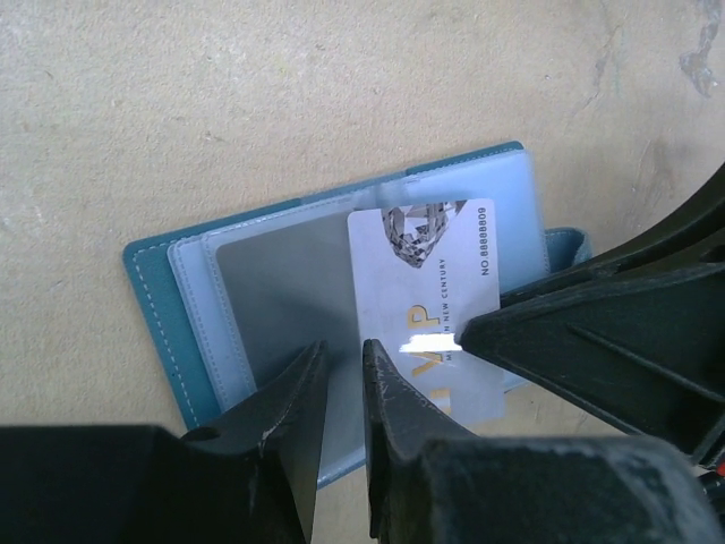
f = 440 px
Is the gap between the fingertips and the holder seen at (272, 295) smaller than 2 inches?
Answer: yep
